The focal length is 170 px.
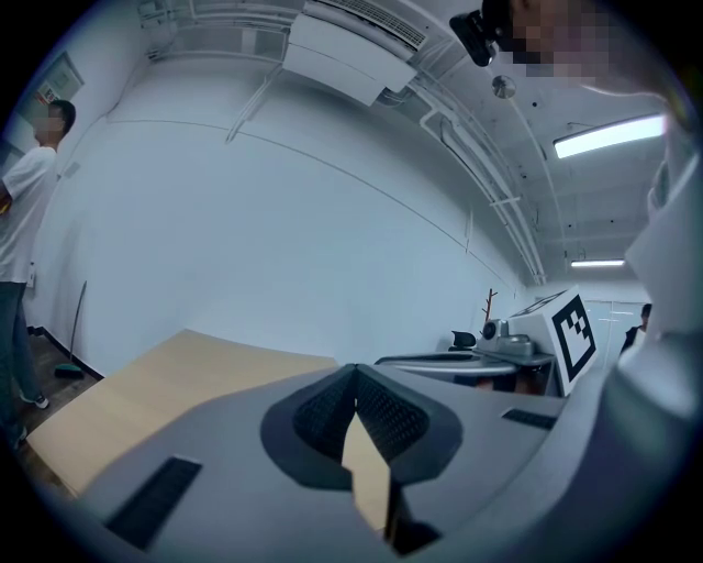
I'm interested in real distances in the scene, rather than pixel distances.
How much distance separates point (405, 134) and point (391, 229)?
3.677ft

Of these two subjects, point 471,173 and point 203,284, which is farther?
point 471,173

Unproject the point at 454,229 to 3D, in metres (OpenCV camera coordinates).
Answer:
(1.088, -0.552, 1.551)

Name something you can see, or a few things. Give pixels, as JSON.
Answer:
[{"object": "tabletop", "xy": [165, 385]}]

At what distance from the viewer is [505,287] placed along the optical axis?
7.268ft

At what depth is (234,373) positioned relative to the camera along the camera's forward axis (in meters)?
0.543

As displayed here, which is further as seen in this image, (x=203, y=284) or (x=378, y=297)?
(x=378, y=297)

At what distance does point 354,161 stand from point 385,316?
1192 millimetres

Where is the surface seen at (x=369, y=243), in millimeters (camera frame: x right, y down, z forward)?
(129, -266, 1143)

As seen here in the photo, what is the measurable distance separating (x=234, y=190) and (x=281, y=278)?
0.609 m

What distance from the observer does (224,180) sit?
0.760 m

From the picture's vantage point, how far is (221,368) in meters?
0.530

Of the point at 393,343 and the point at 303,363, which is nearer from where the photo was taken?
the point at 303,363

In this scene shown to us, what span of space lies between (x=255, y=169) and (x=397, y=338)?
154.8 centimetres

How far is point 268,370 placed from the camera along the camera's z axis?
671mm

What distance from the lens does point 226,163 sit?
2.463 feet

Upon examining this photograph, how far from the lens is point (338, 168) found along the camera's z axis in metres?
1.045

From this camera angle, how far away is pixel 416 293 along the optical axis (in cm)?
132.5
